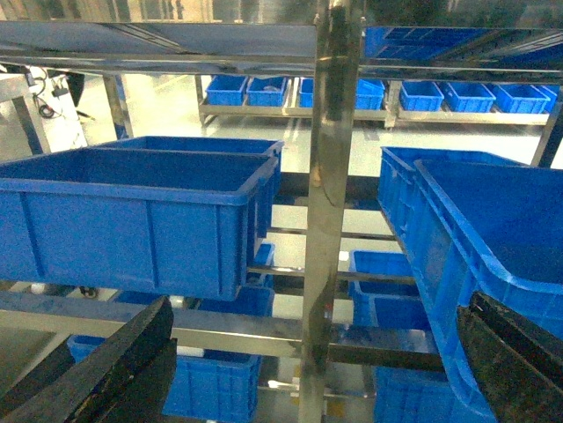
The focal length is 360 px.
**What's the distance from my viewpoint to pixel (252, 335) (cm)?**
48.7 cm from the camera.

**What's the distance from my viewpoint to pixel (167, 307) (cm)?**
10.1 cm from the camera.

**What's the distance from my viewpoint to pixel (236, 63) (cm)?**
64.6 cm from the camera.

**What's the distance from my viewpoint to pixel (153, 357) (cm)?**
8.9 cm from the camera.

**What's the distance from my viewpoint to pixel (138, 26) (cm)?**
35.0 cm from the camera.

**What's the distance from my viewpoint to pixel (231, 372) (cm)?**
73.7 cm from the camera.

